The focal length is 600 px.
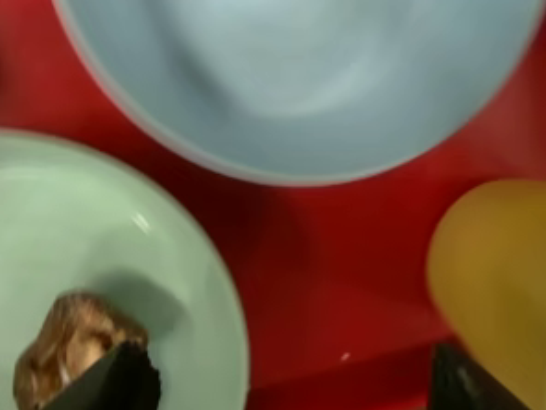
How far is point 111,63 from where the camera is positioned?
0.139 meters

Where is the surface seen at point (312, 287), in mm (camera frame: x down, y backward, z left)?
(27, -204, -14)

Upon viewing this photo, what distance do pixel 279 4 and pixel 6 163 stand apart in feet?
0.298

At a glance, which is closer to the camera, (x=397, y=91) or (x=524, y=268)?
(x=524, y=268)

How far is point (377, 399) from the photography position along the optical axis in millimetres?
204

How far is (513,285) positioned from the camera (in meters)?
0.151

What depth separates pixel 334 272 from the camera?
8.06 inches

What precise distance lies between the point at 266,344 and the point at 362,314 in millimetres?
35

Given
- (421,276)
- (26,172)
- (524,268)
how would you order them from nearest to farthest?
1. (524,268)
2. (26,172)
3. (421,276)

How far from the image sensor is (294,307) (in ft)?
0.672

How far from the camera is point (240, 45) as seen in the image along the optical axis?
0.592 ft

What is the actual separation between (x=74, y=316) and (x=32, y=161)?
0.144ft

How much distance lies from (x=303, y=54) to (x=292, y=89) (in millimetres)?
11

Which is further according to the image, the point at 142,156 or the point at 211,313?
the point at 142,156

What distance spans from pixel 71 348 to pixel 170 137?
0.220ft

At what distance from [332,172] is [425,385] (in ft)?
0.313

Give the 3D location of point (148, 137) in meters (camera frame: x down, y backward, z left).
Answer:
(-0.021, -0.182, 0.038)

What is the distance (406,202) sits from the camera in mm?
204

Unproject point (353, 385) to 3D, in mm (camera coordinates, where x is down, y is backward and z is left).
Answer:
(61, -208, -28)

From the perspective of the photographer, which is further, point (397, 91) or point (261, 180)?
point (397, 91)

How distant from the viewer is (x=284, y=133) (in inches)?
6.90

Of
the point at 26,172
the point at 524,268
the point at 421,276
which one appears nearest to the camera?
the point at 524,268

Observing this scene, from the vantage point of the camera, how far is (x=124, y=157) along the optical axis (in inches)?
7.19
